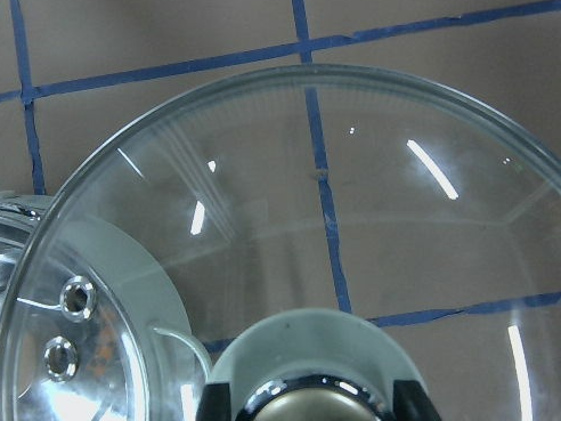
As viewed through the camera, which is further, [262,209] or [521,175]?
[262,209]

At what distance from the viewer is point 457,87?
17.09 inches

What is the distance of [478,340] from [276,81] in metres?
0.318

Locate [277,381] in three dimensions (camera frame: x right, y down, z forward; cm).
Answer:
(-0.1, 4.7, 14.3)

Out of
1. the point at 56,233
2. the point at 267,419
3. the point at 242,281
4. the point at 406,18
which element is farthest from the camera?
the point at 406,18

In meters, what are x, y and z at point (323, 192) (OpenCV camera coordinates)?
(0.036, -0.015, 0.439)

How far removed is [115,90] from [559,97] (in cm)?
36.8

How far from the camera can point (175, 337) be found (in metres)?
0.285

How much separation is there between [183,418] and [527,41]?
15.22 inches

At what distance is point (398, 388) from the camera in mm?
147

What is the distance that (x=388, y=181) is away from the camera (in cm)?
43.4

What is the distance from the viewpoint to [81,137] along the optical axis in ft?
1.478

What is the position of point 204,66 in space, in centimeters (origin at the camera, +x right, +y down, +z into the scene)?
(-6.4, -12.1, 44.6)

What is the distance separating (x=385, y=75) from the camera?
0.663ft

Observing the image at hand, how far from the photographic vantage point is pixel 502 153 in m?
0.209

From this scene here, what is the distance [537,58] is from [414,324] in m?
0.239

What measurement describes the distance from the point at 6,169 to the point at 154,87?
5.81 inches

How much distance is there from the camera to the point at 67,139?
1.480ft

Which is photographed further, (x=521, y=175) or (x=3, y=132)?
(x=3, y=132)

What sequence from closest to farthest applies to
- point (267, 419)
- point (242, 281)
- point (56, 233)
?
1. point (267, 419)
2. point (56, 233)
3. point (242, 281)

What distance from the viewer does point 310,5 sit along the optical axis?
44.2 cm

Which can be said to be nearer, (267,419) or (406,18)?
(267,419)

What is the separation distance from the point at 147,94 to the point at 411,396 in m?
0.371
